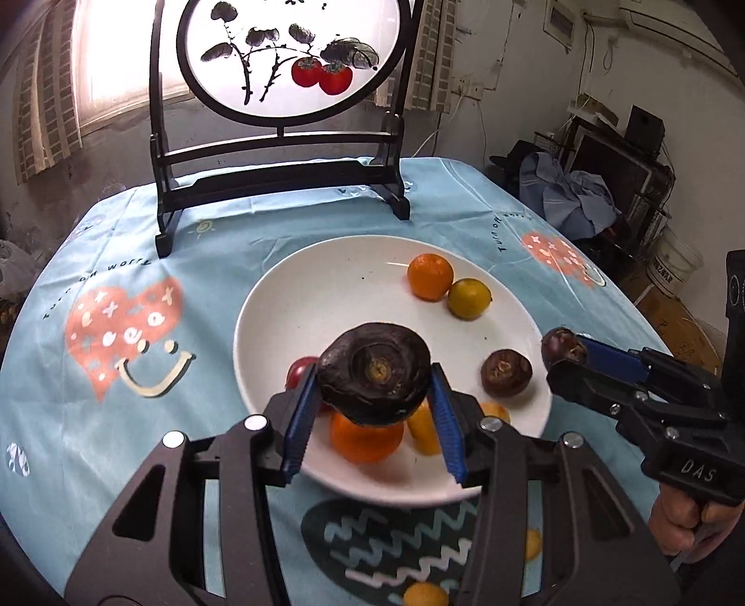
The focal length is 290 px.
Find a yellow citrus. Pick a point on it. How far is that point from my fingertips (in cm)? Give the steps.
Where the fingertips would meet: pixel (371, 370), depth ≈ 13.1 cm
Yellow citrus: pixel (469, 297), depth ≈ 25.3 cm
Forward = object depth - fingertip depth = 25.3 - 13.1 = 12.2 cm
Right of the fingertips ≈ 9.0 cm
Down from the fingertips ≈ -3.3 cm
Distance = sqrt(forward^2 + right^2 + down^2) = sqrt(12.2^2 + 9.0^2 + (-3.3)^2) = 15.5 cm
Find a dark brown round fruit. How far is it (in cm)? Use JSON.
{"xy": [375, 373], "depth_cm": 10.6}
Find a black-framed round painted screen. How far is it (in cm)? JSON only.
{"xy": [280, 61], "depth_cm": 25.6}
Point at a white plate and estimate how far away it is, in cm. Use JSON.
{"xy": [326, 299], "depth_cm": 26.3}
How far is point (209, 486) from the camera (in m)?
0.132
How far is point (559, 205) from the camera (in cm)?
85.1
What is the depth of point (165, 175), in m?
0.283
